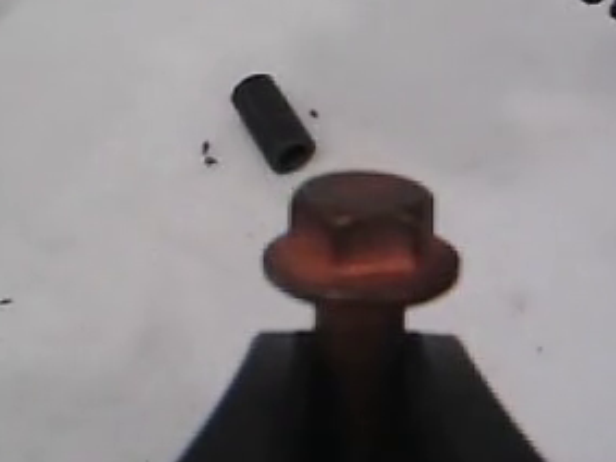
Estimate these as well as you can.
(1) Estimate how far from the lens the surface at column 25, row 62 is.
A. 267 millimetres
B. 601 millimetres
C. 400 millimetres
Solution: C. 400 millimetres
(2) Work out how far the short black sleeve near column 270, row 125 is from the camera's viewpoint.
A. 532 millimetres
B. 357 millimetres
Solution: B. 357 millimetres
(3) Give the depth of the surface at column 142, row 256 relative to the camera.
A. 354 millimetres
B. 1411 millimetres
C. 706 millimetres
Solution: A. 354 millimetres
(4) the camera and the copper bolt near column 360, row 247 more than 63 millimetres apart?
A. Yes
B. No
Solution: A. Yes
